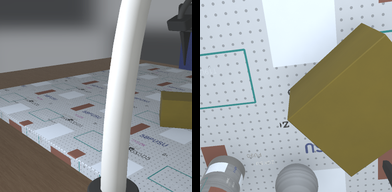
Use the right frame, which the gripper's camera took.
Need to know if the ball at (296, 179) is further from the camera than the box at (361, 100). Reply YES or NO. YES
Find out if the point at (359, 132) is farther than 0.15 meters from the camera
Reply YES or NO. YES
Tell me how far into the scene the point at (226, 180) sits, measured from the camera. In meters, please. It's 0.298 meters away.
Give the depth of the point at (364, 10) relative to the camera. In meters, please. Estimated at 0.261 meters.
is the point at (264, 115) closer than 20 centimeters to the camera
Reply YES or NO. NO
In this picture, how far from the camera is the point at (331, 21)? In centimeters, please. 26.6 centimeters from the camera.
